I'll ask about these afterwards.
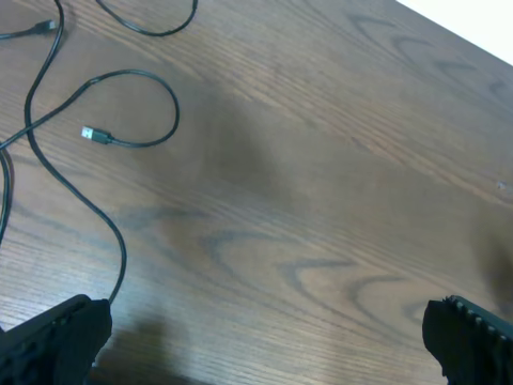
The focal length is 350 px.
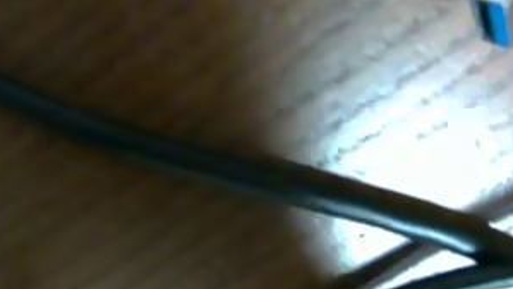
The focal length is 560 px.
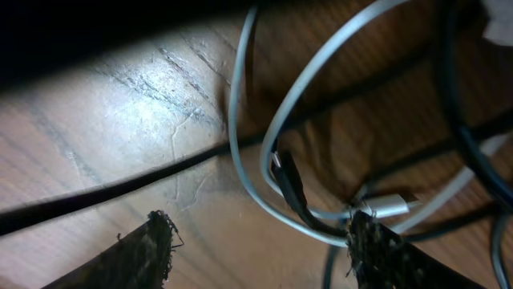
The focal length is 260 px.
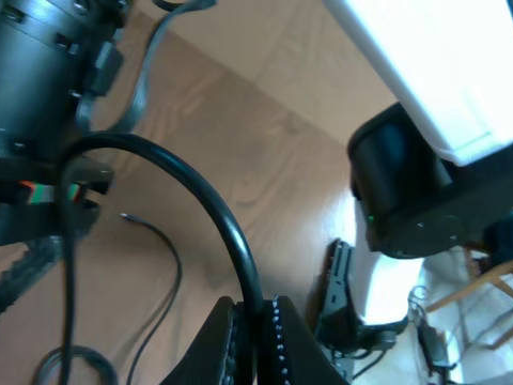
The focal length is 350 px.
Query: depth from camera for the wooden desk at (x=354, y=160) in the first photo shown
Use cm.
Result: 53.1cm.
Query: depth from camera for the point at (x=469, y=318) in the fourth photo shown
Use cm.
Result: 206.3cm.
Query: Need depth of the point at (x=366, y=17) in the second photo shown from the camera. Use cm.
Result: 7.7cm.
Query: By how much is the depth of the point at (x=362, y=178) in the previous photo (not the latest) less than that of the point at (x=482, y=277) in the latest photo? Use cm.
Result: 163.8cm.
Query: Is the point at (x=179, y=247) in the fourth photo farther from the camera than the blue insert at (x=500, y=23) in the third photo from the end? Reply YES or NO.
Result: YES.
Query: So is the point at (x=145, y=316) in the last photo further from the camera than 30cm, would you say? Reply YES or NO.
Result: YES.
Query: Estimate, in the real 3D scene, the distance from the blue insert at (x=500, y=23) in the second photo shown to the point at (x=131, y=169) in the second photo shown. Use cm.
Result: 4.9cm.
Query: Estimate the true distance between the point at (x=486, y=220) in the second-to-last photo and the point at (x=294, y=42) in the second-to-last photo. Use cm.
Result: 13.3cm.
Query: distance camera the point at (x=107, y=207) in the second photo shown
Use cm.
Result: 8.0cm.
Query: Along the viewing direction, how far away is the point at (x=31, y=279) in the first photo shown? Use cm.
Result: 36.8cm.
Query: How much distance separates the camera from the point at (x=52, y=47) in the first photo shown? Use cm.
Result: 43.3cm.
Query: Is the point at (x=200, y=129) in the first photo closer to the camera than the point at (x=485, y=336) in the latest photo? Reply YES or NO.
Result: YES.
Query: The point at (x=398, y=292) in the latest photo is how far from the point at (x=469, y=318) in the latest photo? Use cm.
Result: 214.0cm.
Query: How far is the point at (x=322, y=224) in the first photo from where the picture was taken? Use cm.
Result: 48.6cm.
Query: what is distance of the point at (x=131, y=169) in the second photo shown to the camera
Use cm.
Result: 7.9cm.
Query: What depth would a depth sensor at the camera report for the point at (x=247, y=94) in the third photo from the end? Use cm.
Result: 7.8cm.
